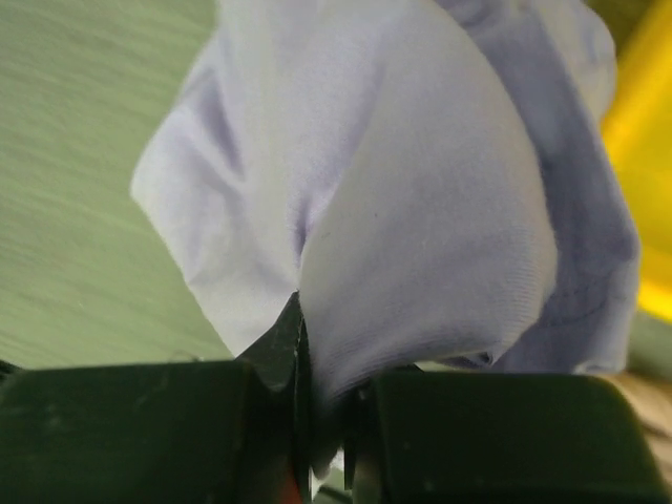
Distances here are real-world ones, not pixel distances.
From the spot at x=467, y=216 to the spot at x=458, y=177 it is 1 centimetre.
The photo places the spot at x=467, y=216 at a depth of 9 centimetres.
Between the spot at x=139, y=70 and the spot at x=458, y=177, the one that comes first in depth is the spot at x=458, y=177.
